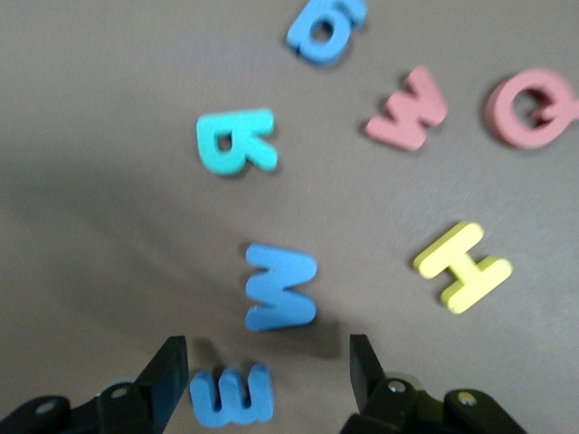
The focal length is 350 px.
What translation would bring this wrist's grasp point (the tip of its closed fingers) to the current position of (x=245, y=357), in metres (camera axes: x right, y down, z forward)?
(-0.011, 0.006, 0.002)

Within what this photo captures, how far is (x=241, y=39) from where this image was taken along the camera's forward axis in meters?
0.160

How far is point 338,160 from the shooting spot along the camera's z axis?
16.0cm

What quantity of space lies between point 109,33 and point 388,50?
0.129m

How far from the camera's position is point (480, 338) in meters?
0.161

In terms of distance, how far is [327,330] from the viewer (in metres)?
0.164

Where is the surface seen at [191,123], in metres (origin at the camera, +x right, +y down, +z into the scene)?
(-0.046, -0.044, 0.162)

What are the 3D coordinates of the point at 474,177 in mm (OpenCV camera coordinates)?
(83, -19, 159)

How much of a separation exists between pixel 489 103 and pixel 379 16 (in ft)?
0.206

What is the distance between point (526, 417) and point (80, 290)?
8.63 inches

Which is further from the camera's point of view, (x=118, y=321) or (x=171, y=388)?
(x=118, y=321)

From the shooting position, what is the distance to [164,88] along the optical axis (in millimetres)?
162

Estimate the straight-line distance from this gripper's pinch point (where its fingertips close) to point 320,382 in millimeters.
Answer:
30

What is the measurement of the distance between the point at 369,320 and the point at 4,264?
0.580 ft

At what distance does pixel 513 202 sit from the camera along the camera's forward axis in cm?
15.9

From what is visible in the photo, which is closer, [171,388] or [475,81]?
[171,388]

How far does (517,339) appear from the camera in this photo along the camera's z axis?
16.1cm

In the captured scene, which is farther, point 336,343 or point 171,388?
point 336,343

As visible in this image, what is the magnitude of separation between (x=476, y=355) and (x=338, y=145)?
4.61 inches

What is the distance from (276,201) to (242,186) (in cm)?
1.7

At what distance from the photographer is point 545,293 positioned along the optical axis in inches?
6.29

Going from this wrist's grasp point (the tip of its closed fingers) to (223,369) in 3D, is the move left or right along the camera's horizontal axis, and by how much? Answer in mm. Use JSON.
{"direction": "left", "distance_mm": 21}

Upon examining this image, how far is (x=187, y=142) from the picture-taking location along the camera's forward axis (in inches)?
6.38

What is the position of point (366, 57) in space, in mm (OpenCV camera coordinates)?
(34, -73, 158)

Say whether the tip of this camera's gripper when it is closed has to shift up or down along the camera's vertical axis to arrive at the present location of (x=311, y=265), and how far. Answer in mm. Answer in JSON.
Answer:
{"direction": "up", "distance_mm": 39}
